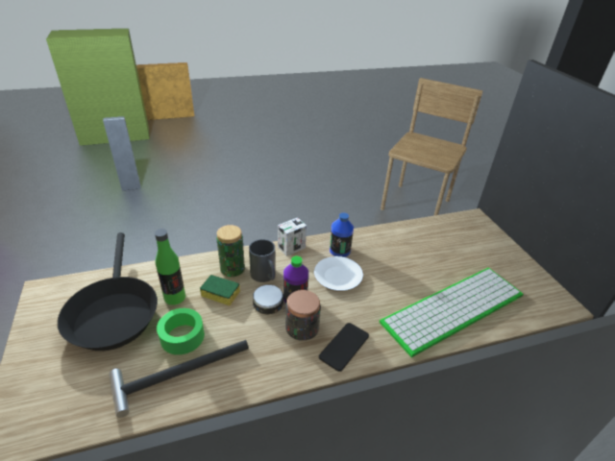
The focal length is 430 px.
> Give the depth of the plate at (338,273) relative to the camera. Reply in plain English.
Around 51 in.
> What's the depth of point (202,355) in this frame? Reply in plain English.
Depth: 40 in.
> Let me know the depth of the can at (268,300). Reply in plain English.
About 45 in from the camera.
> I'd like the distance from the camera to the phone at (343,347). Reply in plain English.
Around 42 in.
